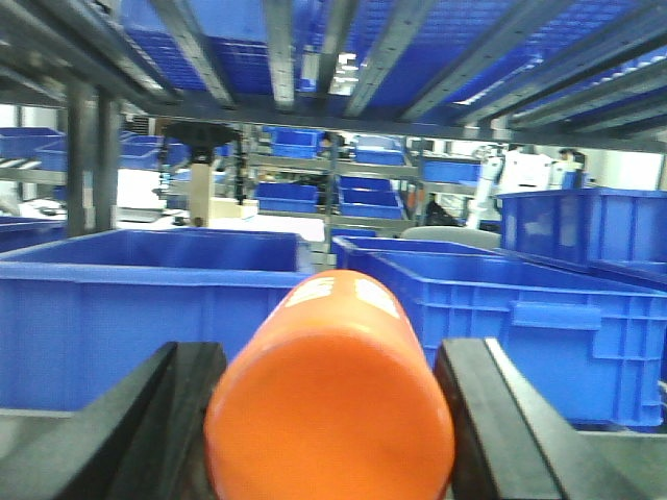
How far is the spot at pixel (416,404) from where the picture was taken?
8.7 centimeters.
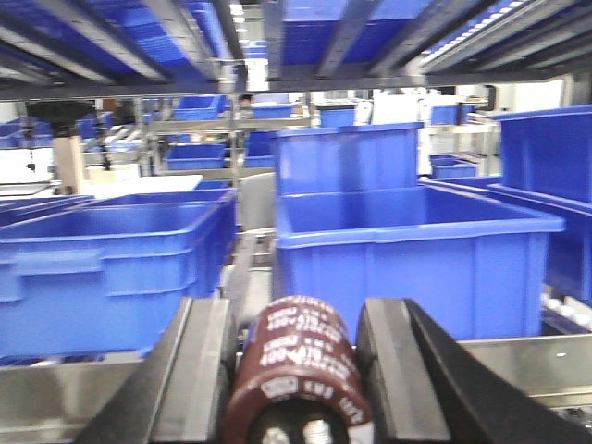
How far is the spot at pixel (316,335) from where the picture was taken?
10.7 centimeters.
